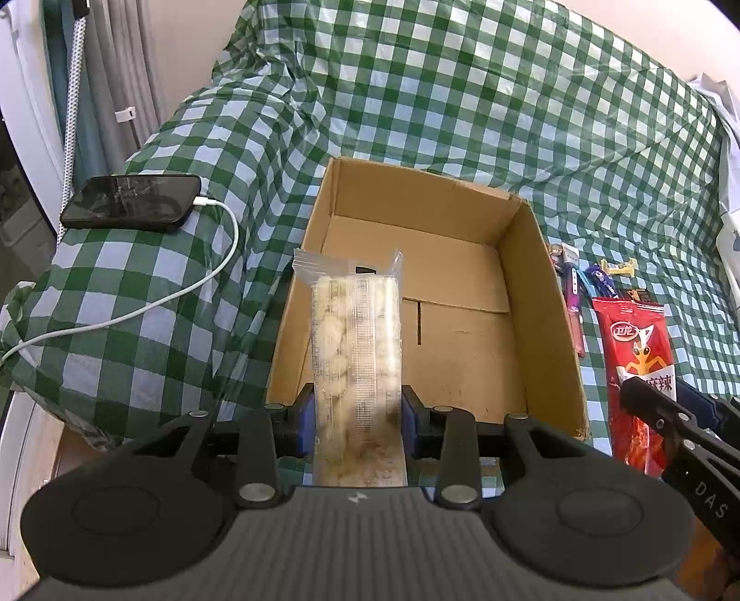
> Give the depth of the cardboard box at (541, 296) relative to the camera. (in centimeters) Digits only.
35.9
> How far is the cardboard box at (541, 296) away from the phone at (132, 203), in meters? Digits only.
0.449
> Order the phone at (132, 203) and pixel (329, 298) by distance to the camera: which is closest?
pixel (329, 298)
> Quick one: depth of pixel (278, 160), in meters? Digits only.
0.491
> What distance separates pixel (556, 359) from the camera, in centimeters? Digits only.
30.8
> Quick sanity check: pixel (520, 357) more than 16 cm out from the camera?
yes
